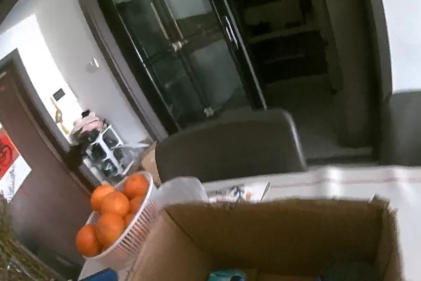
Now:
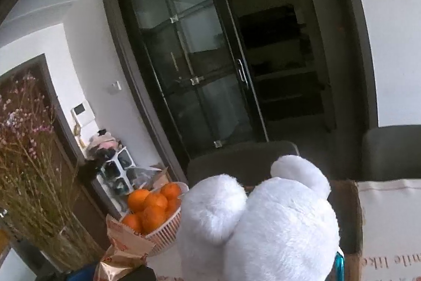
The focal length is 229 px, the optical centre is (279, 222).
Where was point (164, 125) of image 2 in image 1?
[149, 97]
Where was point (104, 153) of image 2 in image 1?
[87, 136]
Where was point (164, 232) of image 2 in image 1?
[124, 245]
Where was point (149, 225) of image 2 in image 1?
[104, 239]
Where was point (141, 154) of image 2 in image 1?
[128, 130]
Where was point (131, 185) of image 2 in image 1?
[119, 165]
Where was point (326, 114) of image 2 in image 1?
[331, 74]
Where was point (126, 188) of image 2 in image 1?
[114, 168]
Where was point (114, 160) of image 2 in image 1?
[98, 141]
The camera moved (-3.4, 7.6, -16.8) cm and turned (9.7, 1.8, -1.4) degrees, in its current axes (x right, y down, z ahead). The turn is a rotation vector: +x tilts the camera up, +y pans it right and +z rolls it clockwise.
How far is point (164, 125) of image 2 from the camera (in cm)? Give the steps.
Same point in image 1: (149, 97)
Lens distortion: too large to triangulate
Depth by eye ≈ 149.6 cm
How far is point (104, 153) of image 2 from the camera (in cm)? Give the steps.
Same point in image 1: (87, 136)
Lens distortion: too large to triangulate
Depth by eye ≈ 133.5 cm
